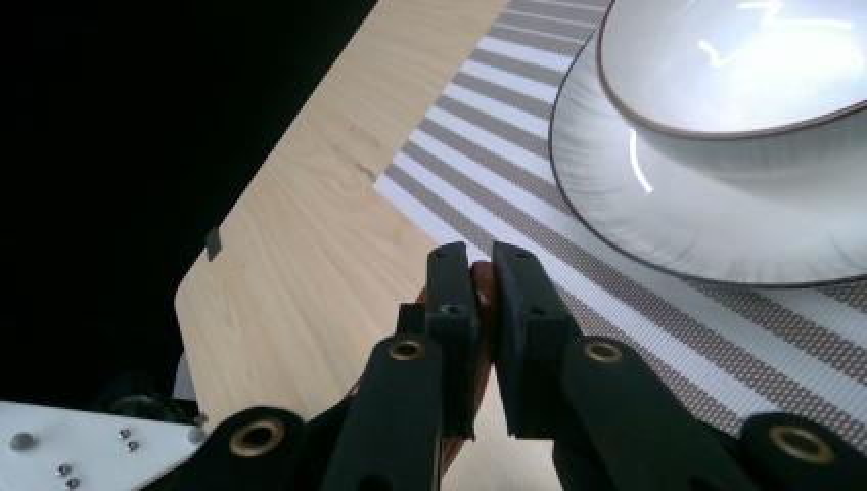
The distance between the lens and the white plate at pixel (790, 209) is 17.8 centimeters.
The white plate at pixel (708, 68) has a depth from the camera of 18.9 centimeters.
